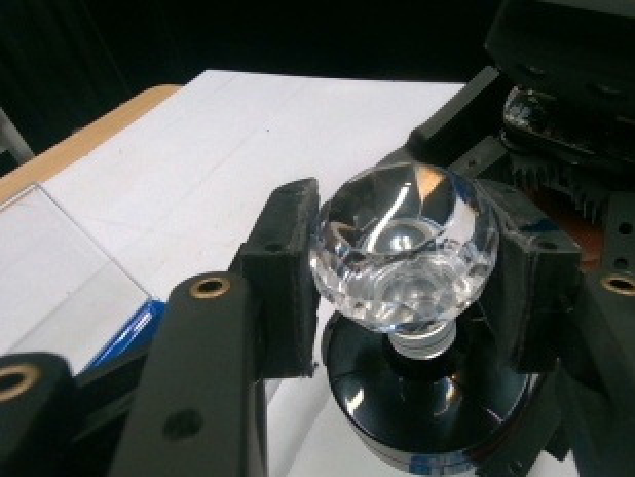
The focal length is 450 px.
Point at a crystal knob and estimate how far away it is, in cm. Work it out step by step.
Pixel: (403, 231)
Edges: (325, 205), (479, 292)
Size in pixels = √((479 − 325)² + (292 − 205)²) = 177 px
True size ≈ 3.5 cm
Depth = focal length × true size / size in pixels = 450 × 3.5 / 177 = 8.9 cm
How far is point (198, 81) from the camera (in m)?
0.54
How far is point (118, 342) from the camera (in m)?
0.23
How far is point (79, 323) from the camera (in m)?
0.27
